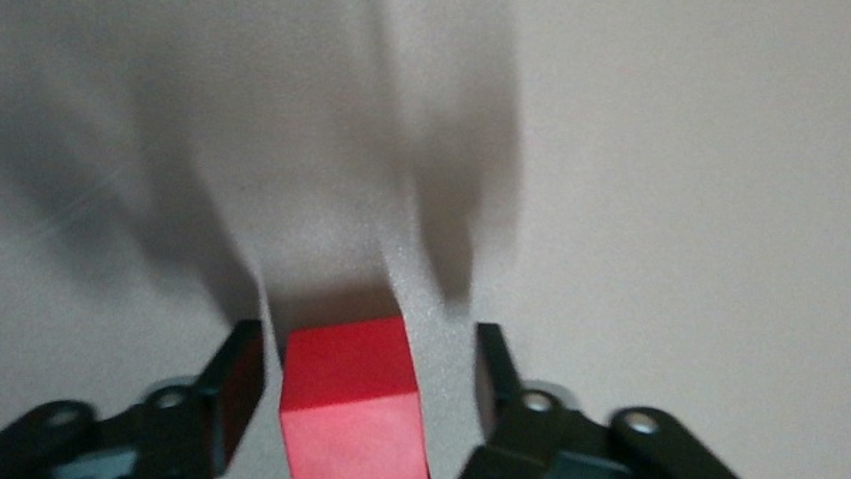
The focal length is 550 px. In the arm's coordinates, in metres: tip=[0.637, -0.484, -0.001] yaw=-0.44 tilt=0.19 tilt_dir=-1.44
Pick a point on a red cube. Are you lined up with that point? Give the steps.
Red cube: at (350, 406)
Going straight down, the gripper lands at: (369, 371)
Offset right in the image ≈ -0.005 m
Offset up in the image ≈ 0.014 m, after correcting for the viewing angle (in raw pixels, the point is below the landing spot)
Image right, in the arm's axes = (cos(yaw), sin(yaw)) = (cos(-0.44), sin(-0.44)) = (0.905, -0.426)
Image up, in the arm's axes = (-sin(yaw), cos(yaw)) = (0.426, 0.905)
Move = offset right × image right + offset up × image up = -0.005 × (0.905, -0.426) + 0.014 × (0.426, 0.905) = (0.001, 0.015) m
Goal = tip + move = (0.637, -0.484) + (0.001, 0.015) = (0.638, -0.469) m
Length of the move = √(0.001² + 0.015²) = 0.015 m
Lined up (within 0.02 m)? 0.015 < 0.02, so yes
